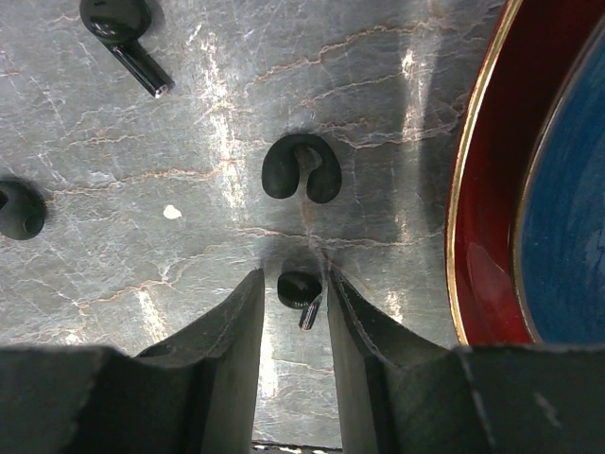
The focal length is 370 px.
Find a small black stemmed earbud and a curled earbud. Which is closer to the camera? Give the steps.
Small black stemmed earbud: pixel (118, 23), depth ≈ 10.5 cm
Curled earbud: pixel (22, 203), depth ≈ 14.2 cm
Comparison: 10.5 < 14.2
Answer: small black stemmed earbud
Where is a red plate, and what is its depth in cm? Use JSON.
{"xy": [541, 35], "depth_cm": 8.6}
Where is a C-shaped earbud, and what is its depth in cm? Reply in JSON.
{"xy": [280, 165], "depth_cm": 11.8}
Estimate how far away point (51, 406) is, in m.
0.031
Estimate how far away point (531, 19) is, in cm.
8.2
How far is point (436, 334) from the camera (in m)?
0.159
